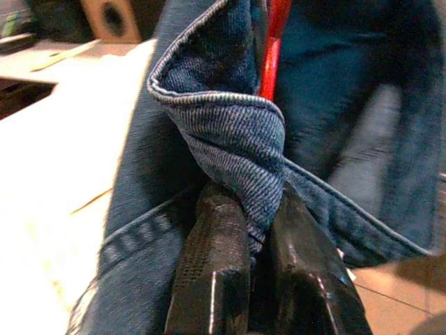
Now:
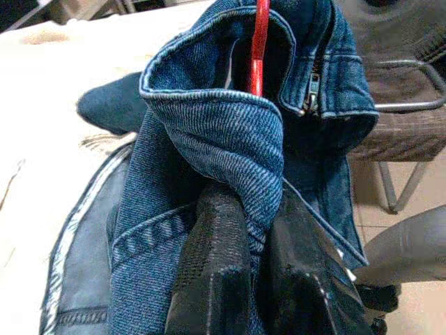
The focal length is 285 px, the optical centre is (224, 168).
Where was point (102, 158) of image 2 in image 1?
hidden
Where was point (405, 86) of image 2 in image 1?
out of view
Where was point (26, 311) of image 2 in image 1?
hidden
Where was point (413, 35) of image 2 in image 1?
out of view
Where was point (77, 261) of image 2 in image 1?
hidden
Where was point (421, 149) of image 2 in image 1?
out of view
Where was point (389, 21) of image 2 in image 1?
out of view
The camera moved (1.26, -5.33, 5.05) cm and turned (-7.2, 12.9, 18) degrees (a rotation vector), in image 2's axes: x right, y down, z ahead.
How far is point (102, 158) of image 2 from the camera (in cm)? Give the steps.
Match in image 1: hidden, so can't triangulate
Depth ~ 31.3 cm
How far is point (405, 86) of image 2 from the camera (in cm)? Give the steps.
Match in image 1: out of view, so can't triangulate
Depth ~ 74.2 cm
